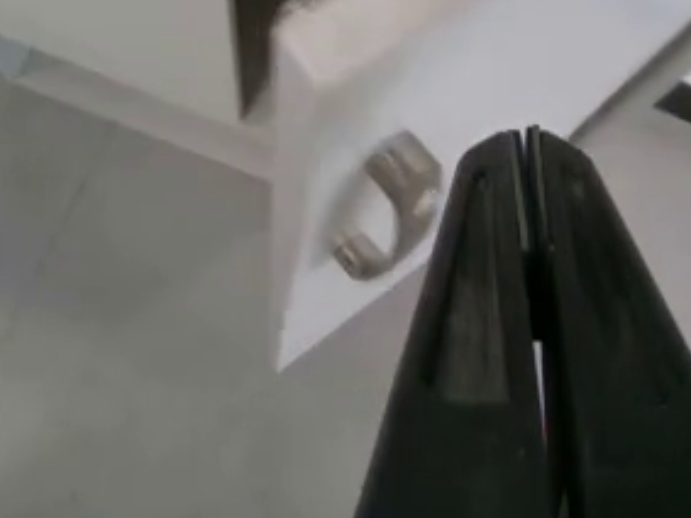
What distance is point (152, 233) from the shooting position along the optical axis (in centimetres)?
89.0

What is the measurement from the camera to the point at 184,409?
87.1 cm

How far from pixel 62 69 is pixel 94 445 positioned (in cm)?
40.5

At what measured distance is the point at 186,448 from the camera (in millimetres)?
865

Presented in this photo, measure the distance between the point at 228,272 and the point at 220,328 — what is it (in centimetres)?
6.0

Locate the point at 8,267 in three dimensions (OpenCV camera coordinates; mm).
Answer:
(-342, 6, 888)

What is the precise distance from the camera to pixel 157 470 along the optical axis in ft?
2.848

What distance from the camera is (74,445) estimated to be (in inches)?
34.45

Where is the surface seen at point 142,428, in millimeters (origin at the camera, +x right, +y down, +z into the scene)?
(-202, 172, 874)

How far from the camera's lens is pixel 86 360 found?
880mm

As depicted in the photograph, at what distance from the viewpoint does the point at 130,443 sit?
2.866 feet

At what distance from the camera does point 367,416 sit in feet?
2.846
